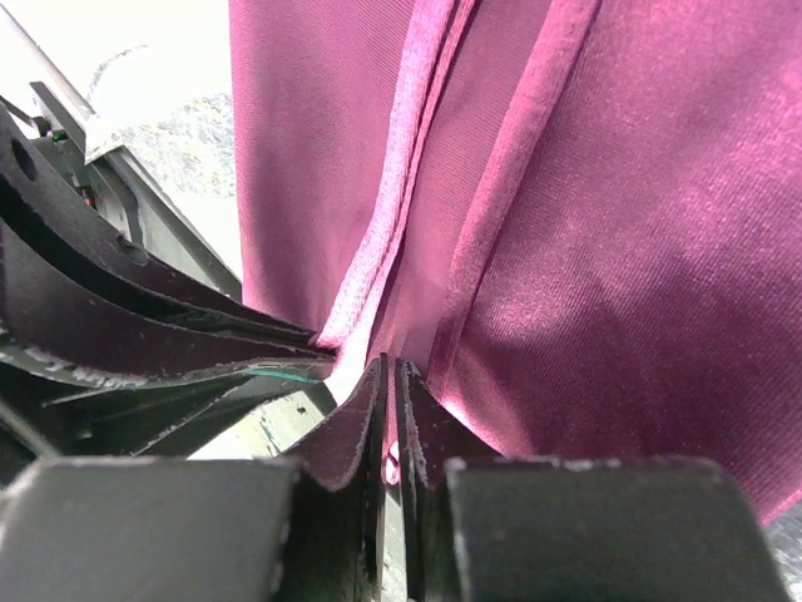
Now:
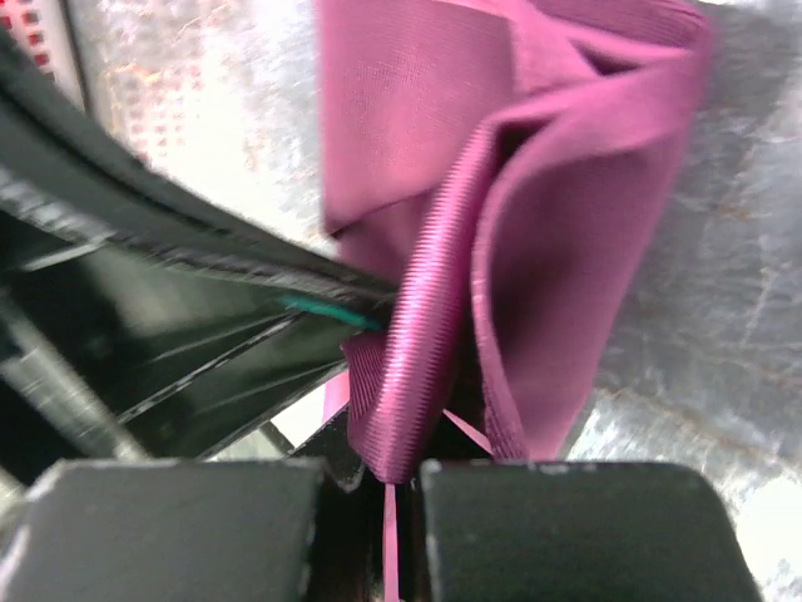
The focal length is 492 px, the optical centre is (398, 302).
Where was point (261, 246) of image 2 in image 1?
moved
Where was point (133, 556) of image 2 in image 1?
on the gripper
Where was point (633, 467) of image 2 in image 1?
on the gripper
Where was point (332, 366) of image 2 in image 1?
moved
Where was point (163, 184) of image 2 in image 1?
moved
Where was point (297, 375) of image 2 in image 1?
moved
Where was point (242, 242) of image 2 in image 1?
moved
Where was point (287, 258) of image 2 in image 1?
moved
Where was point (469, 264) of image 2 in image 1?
moved
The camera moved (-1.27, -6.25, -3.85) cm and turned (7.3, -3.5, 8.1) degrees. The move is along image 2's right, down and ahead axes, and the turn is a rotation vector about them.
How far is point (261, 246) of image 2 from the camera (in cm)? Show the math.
In image 1: it moved, so can't triangulate
Estimated depth ≈ 12.0 cm
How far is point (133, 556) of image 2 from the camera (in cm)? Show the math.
In image 1: it moves with the camera, so can't triangulate
Estimated depth ≈ 3.0 cm
